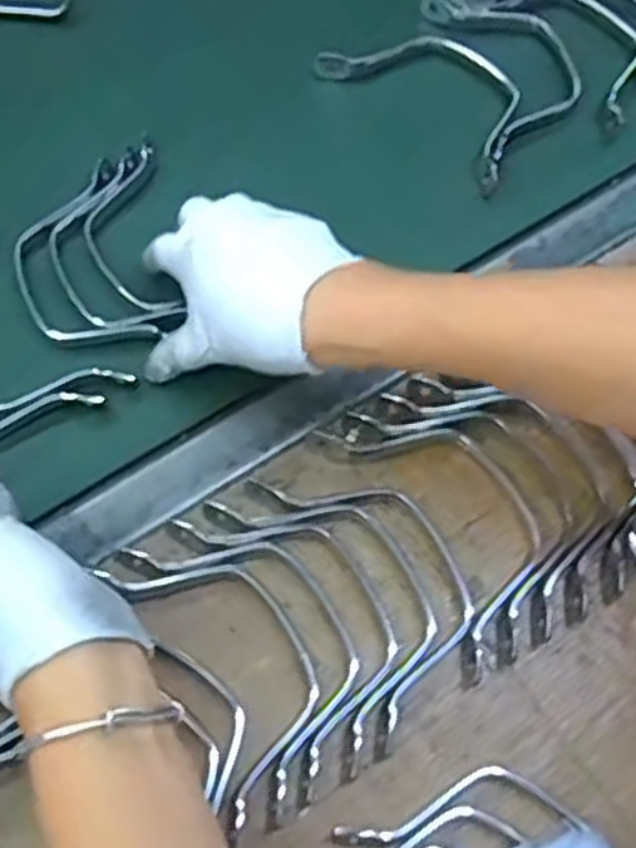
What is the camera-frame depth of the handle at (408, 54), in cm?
57.8
